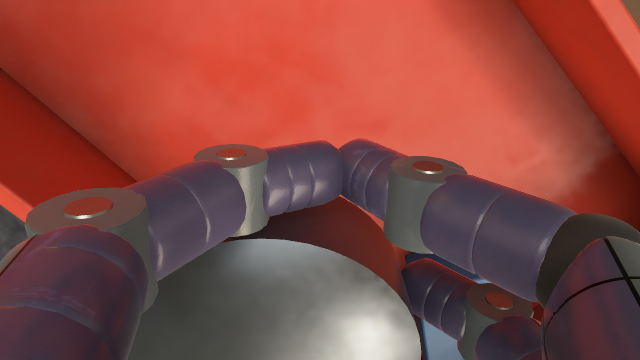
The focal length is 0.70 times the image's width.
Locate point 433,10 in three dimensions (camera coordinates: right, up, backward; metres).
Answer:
(0.069, 0.103, -0.278)

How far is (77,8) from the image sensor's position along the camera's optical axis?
27.4 cm

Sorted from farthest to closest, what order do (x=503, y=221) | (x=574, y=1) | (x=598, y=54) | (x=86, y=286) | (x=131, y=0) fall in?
(x=131, y=0) → (x=598, y=54) → (x=574, y=1) → (x=503, y=221) → (x=86, y=286)

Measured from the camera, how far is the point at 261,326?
123 millimetres

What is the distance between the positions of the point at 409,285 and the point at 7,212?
4.530 feet

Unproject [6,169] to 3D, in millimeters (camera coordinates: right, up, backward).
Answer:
(-162, 5, -235)

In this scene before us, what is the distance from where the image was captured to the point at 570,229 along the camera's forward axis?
0.285 feet

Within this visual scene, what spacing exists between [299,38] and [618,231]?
0.758 ft

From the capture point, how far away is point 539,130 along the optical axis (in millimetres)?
308

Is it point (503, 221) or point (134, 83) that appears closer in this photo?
point (503, 221)

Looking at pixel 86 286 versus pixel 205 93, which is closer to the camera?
pixel 86 286

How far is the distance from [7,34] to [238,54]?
0.463 feet

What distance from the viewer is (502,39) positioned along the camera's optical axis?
0.285 metres

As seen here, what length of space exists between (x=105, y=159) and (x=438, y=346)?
0.863 feet

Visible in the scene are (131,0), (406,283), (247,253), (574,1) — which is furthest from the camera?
(131,0)

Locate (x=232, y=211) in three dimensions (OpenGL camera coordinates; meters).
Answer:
(-0.021, -0.007, -0.108)

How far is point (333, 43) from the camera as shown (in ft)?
0.932

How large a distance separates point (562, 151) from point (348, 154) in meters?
0.243

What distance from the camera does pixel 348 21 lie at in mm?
279

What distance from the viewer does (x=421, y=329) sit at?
12.64 inches

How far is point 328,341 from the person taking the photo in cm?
12.6

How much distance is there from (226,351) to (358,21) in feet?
0.709
